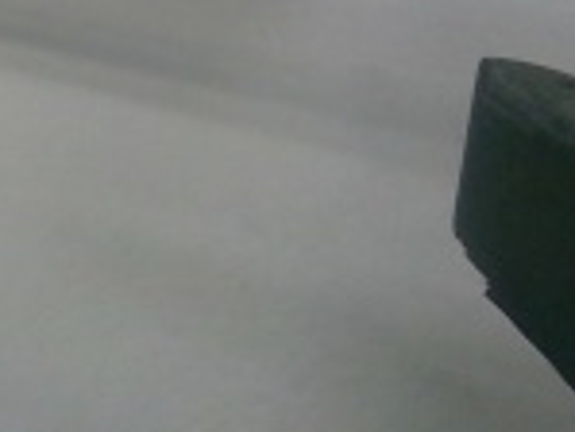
Could you figure out which of the spot at pixel (x=553, y=241) and the spot at pixel (x=210, y=190) is farther away?

Seen from the camera, of the spot at pixel (x=553, y=241) and the spot at pixel (x=210, y=190) the further one is the spot at pixel (x=210, y=190).

depth from camera for the spot at pixel (x=345, y=194)
(Unit: mm)

The camera sees the spot at pixel (x=345, y=194) at a depth of 145mm.

Now find how far the spot at pixel (x=445, y=75) is from the spot at pixel (x=345, y=194). (Unit: mm)

Between the spot at pixel (x=345, y=194) and the spot at pixel (x=445, y=75), the distance is 29mm.

how far away is the spot at pixel (x=264, y=113) from the camera in this shot
(Unit: mm)

From where the picture was taken, the spot at pixel (x=264, y=113) is about 152mm away.

Depth of the spot at pixel (x=129, y=167) from the viewer? (Unit: mm)

Measured from the camera, the spot at pixel (x=129, y=167) is 148mm away.

How far is the spot at pixel (x=214, y=102) from me, looking through this camera? (Unit: mm)

From the lens, the spot at pixel (x=214, y=102) is about 154mm away.

